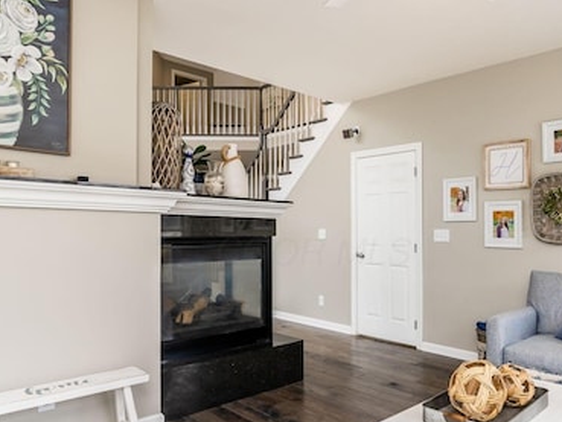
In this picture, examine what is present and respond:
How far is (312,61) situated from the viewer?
408 centimetres

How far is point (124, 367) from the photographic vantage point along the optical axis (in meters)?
2.61

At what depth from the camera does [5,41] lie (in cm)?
244

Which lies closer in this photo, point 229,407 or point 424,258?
point 229,407

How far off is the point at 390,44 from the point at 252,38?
1.05 meters

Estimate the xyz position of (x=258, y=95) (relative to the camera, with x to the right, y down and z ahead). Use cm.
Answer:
(-33, -177, 752)

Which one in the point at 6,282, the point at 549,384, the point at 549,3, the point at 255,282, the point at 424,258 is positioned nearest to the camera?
the point at 549,384

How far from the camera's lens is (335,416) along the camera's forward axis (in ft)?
9.39

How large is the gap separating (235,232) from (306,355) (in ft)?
5.49

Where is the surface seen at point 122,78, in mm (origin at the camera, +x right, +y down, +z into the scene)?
(-886, -738, 2813)

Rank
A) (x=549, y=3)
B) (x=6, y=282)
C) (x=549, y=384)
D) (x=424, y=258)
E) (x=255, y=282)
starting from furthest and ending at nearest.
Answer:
(x=424, y=258) → (x=255, y=282) → (x=549, y=3) → (x=6, y=282) → (x=549, y=384)

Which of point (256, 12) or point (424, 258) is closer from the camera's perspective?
point (256, 12)

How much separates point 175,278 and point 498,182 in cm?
274

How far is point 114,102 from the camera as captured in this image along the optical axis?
2.78 meters

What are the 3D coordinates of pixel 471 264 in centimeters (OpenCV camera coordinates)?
(171, 48, 409)

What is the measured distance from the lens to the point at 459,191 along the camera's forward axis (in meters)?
4.21

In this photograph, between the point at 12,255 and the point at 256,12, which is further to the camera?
the point at 256,12

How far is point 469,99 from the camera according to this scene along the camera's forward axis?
417 centimetres

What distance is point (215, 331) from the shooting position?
329 centimetres

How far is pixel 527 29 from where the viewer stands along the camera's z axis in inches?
130

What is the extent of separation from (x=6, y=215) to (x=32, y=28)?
3.12 ft

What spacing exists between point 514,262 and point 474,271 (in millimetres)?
367

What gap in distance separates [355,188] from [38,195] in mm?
3462
